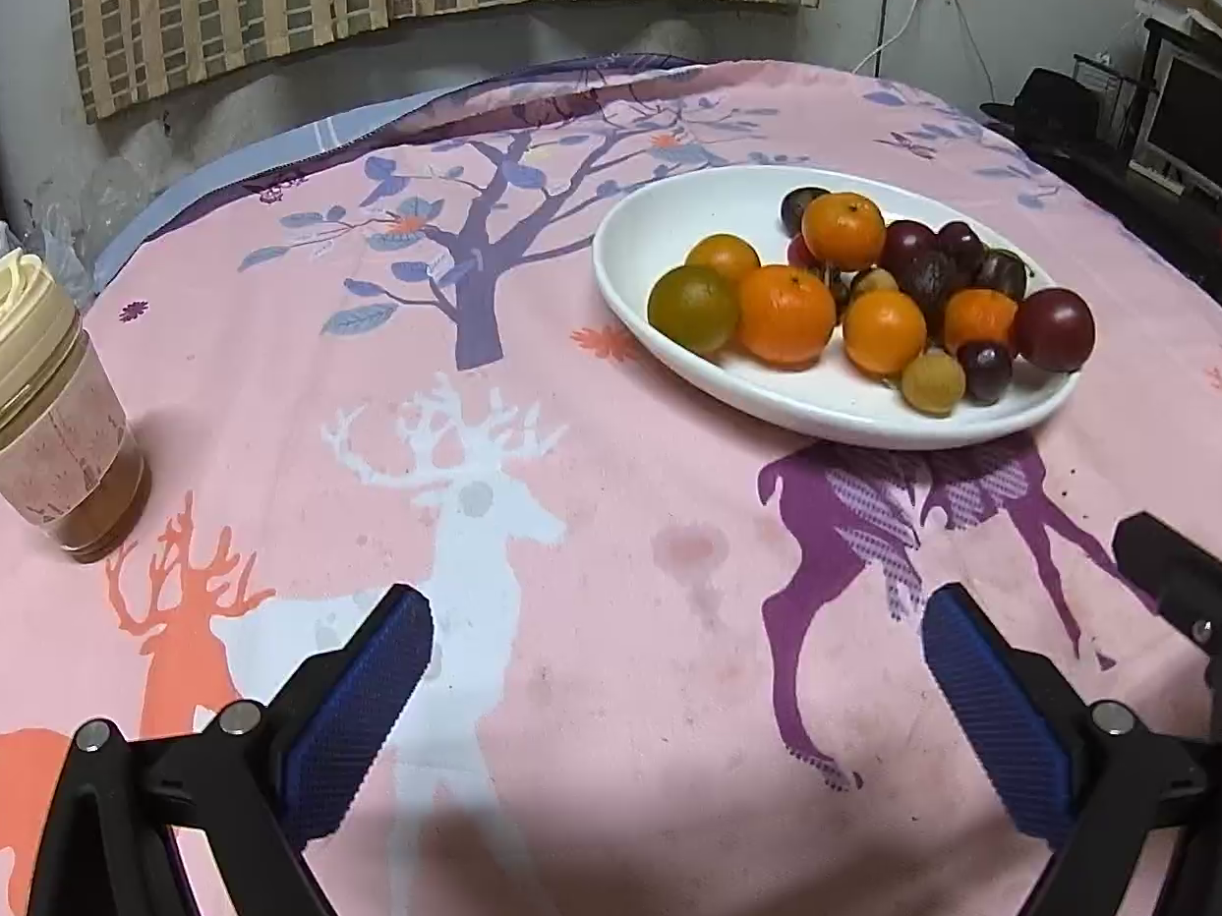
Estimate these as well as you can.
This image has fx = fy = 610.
the white plate at (648, 236) vs the tangerine at (785, 307) closest: tangerine
the tangerine at (785, 307) width estimate (cm): 4.2
the dark brown round fruit at (1053, 328) / the white plate at (648, 236) distance (cm): 21.3
